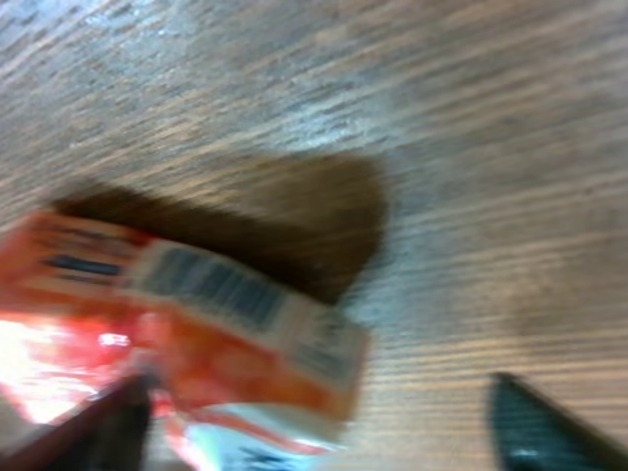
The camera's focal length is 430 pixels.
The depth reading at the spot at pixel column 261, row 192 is 0.075 metres.
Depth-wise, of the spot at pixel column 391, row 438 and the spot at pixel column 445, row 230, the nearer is the spot at pixel column 445, row 230.
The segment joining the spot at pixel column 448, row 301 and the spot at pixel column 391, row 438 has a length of 0.105 metres.
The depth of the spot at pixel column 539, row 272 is 0.080 metres.
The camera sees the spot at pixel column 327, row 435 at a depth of 0.075 metres.
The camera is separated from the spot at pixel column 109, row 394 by 0.077 metres.
